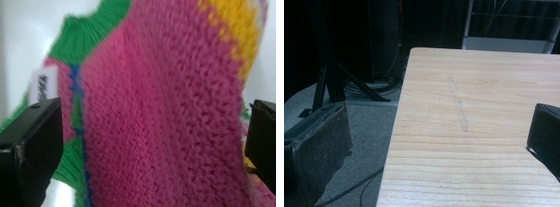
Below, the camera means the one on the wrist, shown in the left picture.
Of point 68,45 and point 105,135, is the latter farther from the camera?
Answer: No.
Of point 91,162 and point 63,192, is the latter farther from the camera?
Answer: Yes.
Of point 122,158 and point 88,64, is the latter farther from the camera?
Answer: Yes.
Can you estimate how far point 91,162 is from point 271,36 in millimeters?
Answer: Roughly 128 mm.
